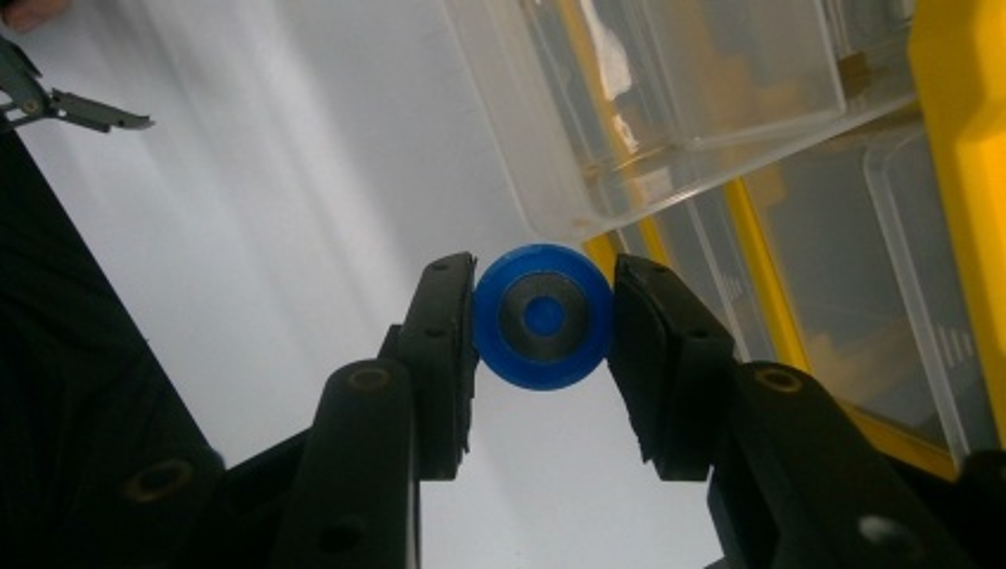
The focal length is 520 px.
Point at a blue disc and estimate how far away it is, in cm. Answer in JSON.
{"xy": [542, 290], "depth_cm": 9.0}
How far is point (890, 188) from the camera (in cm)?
12.9
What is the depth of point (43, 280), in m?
0.403
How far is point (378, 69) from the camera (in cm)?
37.2
